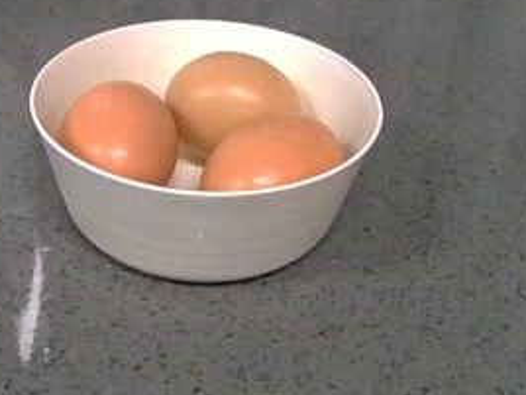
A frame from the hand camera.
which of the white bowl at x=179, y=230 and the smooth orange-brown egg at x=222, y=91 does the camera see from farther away smooth orange-brown egg
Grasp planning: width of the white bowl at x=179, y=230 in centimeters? 10.2
